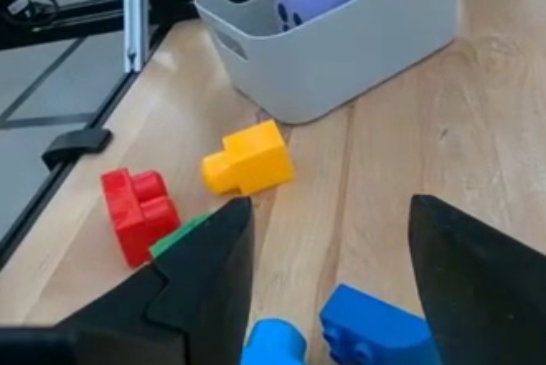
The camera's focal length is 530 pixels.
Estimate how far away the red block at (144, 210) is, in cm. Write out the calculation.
True size ≈ 3.6 cm
Edges: (113, 222), (170, 201)
Size in pixels = √((170 - 113)² + (222 - 201)²) = 61 px
Distance from the camera = focal length × true size / size in pixels = 530 × 3.6 / 61 = 31.3 cm
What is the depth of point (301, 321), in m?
0.272
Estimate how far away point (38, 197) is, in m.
0.414
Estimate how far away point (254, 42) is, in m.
0.358
